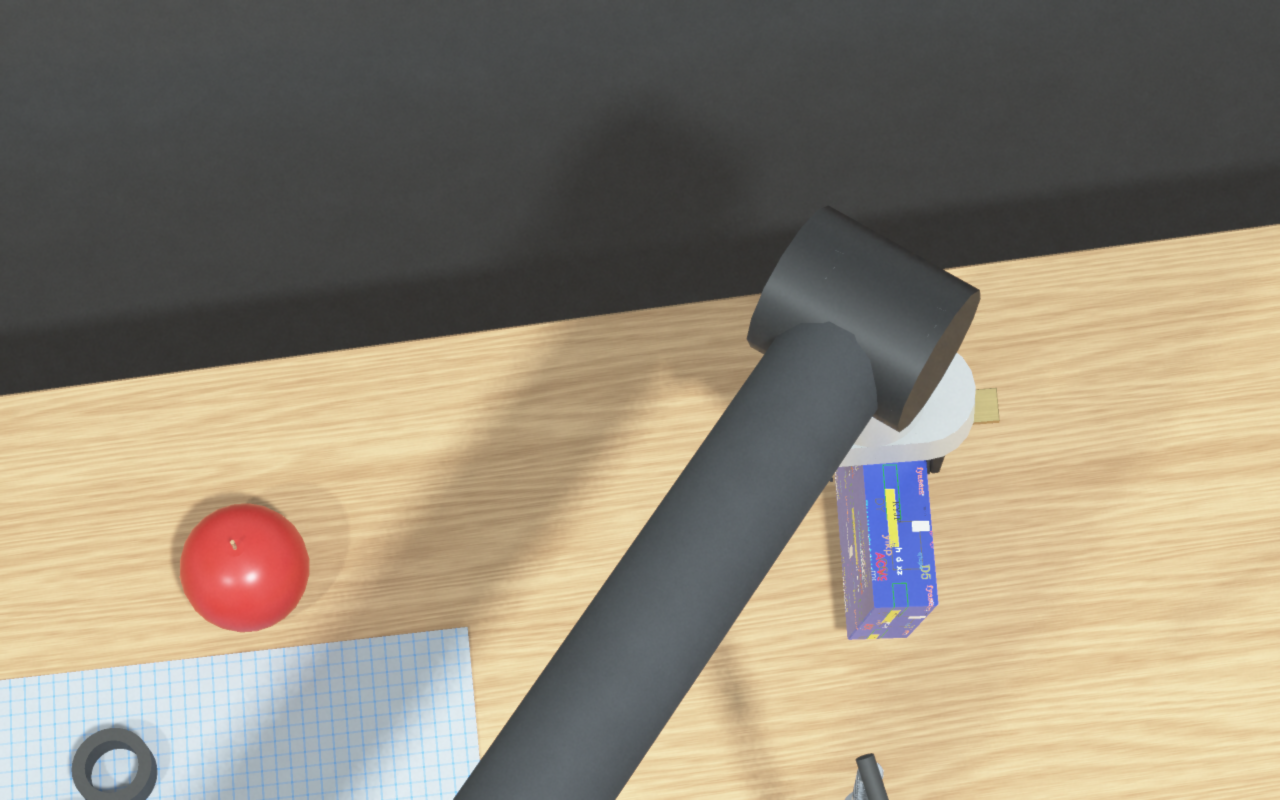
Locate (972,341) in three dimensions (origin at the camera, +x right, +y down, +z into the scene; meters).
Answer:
(0.213, -0.038, 1.679)

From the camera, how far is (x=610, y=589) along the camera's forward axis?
115.1cm

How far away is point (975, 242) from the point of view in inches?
85.68

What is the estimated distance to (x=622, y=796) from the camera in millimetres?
1568

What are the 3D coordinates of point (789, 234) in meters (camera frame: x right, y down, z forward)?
(0.121, -0.134, 2.114)

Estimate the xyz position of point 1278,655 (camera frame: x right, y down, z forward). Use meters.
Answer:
(0.389, 0.156, 1.593)

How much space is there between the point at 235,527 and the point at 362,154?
42.0 cm

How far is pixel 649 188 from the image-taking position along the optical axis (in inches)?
79.02

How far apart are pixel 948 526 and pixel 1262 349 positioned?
237mm

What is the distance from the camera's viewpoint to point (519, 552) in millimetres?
1629

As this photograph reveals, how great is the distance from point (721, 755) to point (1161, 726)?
0.872 ft

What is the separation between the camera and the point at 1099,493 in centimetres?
163.7

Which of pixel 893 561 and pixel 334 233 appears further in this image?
pixel 334 233

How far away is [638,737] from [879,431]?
267 mm

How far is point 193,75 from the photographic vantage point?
1.765 m

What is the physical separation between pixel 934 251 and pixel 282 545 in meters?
0.795

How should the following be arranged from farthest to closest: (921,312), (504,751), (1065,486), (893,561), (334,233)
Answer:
1. (334,233)
2. (1065,486)
3. (893,561)
4. (921,312)
5. (504,751)

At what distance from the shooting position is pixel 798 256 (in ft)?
3.967

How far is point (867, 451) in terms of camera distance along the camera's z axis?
136.4cm

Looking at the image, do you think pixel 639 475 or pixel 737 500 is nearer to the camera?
pixel 737 500

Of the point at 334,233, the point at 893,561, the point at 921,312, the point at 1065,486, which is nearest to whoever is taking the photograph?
the point at 921,312

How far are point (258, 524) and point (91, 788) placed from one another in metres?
0.184

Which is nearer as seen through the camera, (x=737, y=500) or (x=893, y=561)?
(x=737, y=500)
